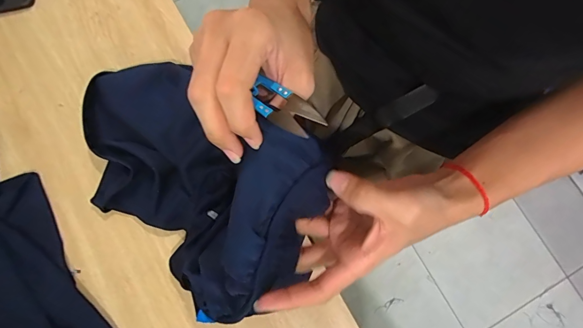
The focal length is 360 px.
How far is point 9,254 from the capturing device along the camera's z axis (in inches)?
17.55

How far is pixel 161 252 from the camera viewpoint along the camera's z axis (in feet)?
1.51

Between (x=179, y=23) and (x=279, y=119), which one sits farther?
(x=179, y=23)

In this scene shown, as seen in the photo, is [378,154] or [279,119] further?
[378,154]

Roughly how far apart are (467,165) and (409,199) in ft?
0.35

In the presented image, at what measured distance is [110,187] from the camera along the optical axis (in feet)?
1.49

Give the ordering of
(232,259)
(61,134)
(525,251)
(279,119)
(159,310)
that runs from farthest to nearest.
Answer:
(525,251) > (61,134) > (159,310) > (232,259) > (279,119)

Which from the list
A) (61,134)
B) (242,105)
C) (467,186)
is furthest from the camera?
(61,134)

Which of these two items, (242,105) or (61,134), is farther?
(61,134)

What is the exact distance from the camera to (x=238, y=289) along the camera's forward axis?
0.30 meters

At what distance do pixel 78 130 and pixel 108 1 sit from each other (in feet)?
0.65

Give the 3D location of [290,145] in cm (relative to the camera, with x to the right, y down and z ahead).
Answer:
(0.0, -1.4, 27.3)

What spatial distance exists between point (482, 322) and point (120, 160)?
1.27m

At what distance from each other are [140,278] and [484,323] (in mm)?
1202

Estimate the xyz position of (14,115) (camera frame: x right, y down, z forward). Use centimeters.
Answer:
(-38.1, -6.7, 50.6)

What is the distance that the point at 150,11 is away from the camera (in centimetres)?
53.1

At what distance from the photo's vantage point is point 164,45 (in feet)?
1.70

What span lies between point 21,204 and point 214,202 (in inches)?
10.31

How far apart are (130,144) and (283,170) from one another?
27.3 cm

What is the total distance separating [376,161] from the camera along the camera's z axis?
462mm

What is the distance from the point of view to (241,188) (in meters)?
0.27

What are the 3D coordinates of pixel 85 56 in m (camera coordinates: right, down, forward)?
(-0.291, -0.153, 0.518)

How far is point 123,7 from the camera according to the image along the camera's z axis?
1.758 feet
